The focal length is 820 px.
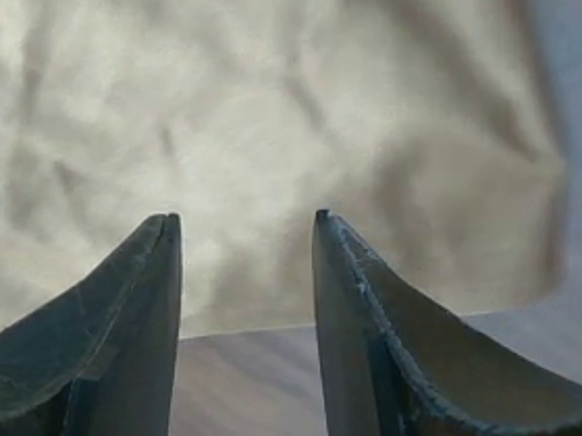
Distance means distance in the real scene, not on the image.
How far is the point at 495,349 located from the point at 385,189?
132 millimetres

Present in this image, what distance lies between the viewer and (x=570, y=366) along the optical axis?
9.51 inches

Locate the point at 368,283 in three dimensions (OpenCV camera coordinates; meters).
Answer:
(0.010, 0.008, 0.109)

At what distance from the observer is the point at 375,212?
223 mm

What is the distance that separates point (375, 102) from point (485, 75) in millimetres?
28

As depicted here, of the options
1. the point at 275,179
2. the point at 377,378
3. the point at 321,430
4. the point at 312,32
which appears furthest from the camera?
the point at 321,430

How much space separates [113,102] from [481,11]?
0.322 ft

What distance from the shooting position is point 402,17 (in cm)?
19.2

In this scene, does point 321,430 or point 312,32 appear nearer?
point 312,32

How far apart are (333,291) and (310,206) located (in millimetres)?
113

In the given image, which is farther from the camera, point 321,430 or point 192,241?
point 321,430

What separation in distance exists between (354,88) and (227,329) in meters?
0.09

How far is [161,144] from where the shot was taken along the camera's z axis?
0.22 m

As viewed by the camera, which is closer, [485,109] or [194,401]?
[485,109]

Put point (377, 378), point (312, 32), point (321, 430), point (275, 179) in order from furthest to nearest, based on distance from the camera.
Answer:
point (321, 430), point (275, 179), point (312, 32), point (377, 378)

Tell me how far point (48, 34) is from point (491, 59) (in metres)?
0.11

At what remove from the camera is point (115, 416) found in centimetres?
8.2

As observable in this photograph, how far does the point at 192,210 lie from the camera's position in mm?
231

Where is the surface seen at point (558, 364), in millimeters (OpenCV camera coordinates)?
(76, 41, 242)

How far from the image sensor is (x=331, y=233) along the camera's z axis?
0.13 m

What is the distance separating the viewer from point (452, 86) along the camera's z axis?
0.20m

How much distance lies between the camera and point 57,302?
10.1 centimetres

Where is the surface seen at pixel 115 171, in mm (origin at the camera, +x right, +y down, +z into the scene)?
(-50, -13, 229)
